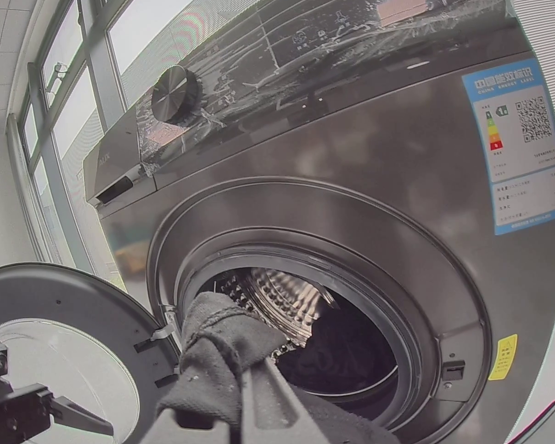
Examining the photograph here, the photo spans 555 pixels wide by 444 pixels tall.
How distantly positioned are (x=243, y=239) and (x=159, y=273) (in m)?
0.171

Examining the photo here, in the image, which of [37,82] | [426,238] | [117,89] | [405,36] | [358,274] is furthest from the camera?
[37,82]

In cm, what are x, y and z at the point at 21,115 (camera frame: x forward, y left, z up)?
(200.6, 364.9, 156.3)

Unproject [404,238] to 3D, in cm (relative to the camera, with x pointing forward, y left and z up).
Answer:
(18.0, -9.9, -1.3)

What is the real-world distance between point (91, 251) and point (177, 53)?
1.975 m

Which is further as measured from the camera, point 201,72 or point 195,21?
point 195,21

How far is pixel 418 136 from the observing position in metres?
0.151

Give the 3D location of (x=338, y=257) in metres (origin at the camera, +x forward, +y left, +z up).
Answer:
(0.213, -0.055, -0.031)

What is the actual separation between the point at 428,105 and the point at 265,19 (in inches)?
5.66

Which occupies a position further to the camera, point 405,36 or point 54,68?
point 54,68

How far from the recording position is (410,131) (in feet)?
0.501

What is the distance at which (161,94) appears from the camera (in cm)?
20.9

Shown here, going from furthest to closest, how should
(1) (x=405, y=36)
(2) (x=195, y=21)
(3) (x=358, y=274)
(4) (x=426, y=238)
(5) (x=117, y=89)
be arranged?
(5) (x=117, y=89) > (2) (x=195, y=21) > (3) (x=358, y=274) > (4) (x=426, y=238) > (1) (x=405, y=36)

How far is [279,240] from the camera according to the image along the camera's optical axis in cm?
23.1

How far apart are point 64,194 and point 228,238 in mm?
2599

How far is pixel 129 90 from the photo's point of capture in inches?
44.04

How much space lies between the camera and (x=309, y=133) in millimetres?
179

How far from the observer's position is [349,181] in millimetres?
181

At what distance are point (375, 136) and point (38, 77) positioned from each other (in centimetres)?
350.2

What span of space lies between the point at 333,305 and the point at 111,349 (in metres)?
0.442

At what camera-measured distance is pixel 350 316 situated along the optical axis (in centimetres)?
46.8

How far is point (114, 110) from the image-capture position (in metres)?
1.089

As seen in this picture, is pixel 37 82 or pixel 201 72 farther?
pixel 37 82
